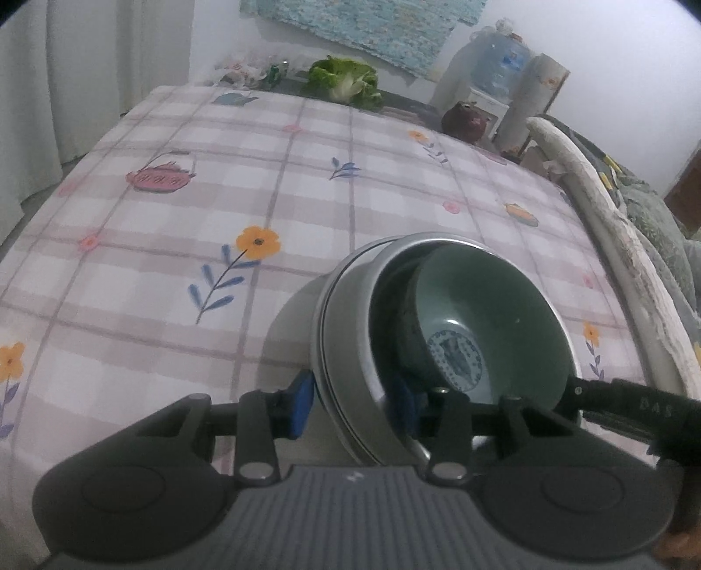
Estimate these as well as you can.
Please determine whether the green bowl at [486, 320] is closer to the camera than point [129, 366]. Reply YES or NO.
NO

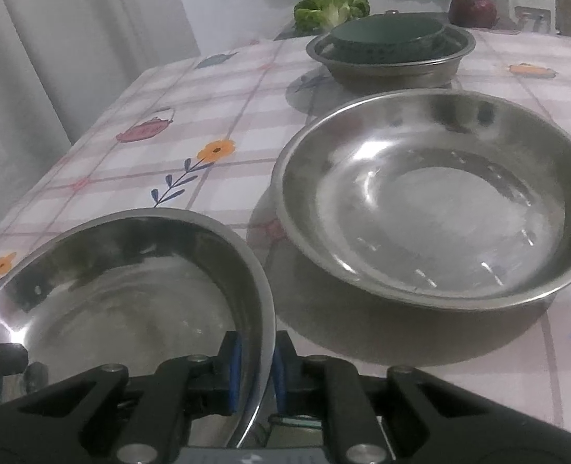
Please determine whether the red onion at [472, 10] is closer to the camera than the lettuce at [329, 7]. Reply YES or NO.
YES

